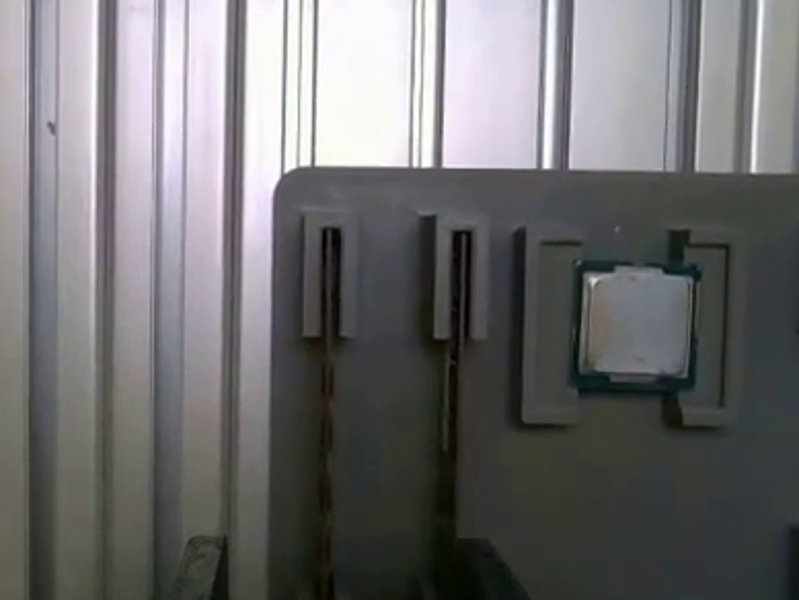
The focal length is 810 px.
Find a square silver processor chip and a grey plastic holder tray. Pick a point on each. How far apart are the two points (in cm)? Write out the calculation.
Square silver processor chip: at (635, 331), depth ≈ 23.2 cm
Grey plastic holder tray: at (639, 510), depth ≈ 24.7 cm
Offset across the image ≈ 5.6 cm
Depth offset = 24.7 − 23.2 = 1.5 cm
Distance = √(offset across the image² + depth offset²) = √(5.6² + 1.5²) = 5.8 cm
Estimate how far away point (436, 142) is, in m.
0.248
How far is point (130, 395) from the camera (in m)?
0.254
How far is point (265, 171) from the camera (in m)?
0.249
